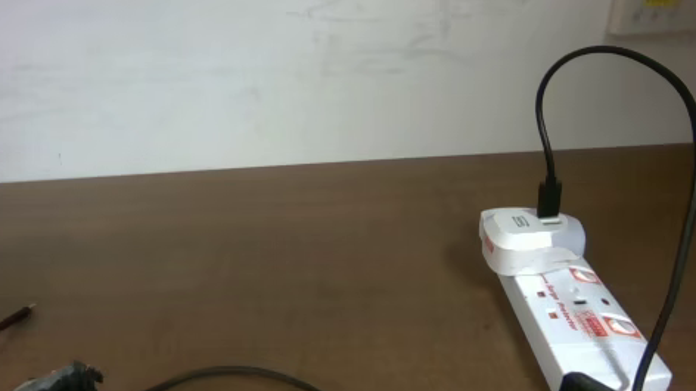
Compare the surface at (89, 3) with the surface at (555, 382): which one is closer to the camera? The surface at (555, 382)
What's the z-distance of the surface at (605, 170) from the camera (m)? 0.579 m
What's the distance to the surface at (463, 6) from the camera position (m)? 0.555 m
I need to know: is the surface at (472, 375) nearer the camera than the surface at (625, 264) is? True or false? True
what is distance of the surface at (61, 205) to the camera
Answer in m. 0.558 m
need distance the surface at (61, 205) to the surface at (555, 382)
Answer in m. 0.551 m
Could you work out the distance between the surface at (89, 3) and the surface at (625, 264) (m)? 0.605 m
